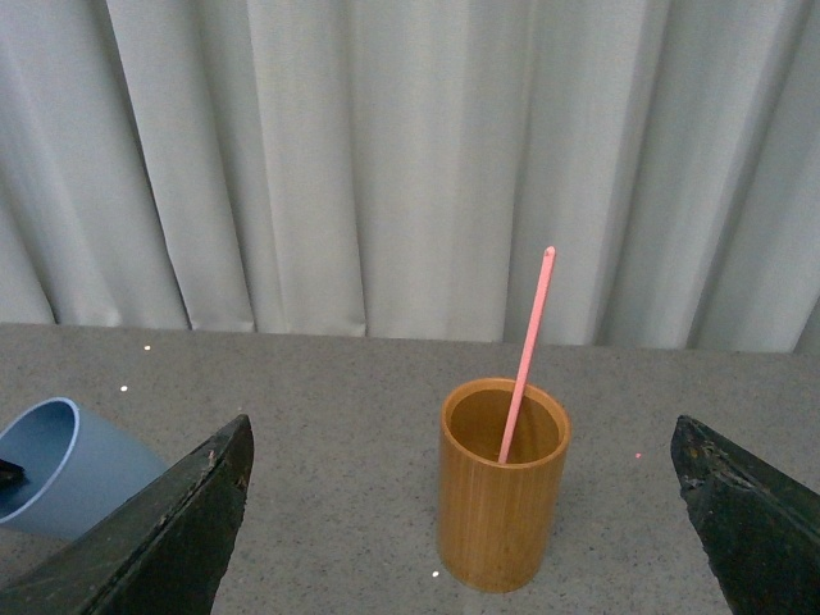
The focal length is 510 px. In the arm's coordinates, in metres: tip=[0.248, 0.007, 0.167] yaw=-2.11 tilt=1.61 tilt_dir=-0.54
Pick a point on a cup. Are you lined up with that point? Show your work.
Cup: at (496, 506)
Going straight down, the gripper lands: below the picture
Error right in the picture ≈ 0.039 m
Error up in the picture ≈ 0.143 m
Picture right, in the arm's axes = (cos(yaw), sin(yaw)) = (cos(-2.11), sin(-2.11)) = (-0.513, -0.858)
Picture up, in the arm's axes = (-sin(yaw), cos(yaw)) = (0.858, -0.513)
Move = error right × picture right + error up × picture up = 0.039 × (-0.513, -0.858) + 0.143 × (0.858, -0.513) = (0.103, -0.107) m
New position = tip + move = (0.248, 0.007) + (0.103, -0.107) = (0.351, -0.100) m
Distance to move = √(0.103² + (-0.107)²) = 0.149 m
Lined up (within 0.02 m)? 0.149 ≥ 0.02, so no
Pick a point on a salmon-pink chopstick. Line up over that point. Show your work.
Salmon-pink chopstick: at (547, 262)
Going straight down, the gripper lands: below the picture
Error right in the picture ≈ 0.080 m
Error up in the picture ≈ 0.237 m
Picture right, in the arm's axes = (cos(yaw), sin(yaw)) = (cos(-2.11), sin(-2.11)) = (-0.513, -0.858)
Picture up, in the arm's axes = (-sin(yaw), cos(yaw)) = (0.858, -0.513)
Move = error right × picture right + error up × picture up = 0.080 × (-0.513, -0.858) + 0.237 × (0.858, -0.513) = (0.162, -0.190) m
New position = tip + move = (0.248, 0.007) + (0.162, -0.190) = (0.410, -0.183) m
Distance to move = √(0.162² + (-0.190)²) = 0.250 m
Already lined up (within 0.02 m)? 0.250 ≥ 0.02, so no
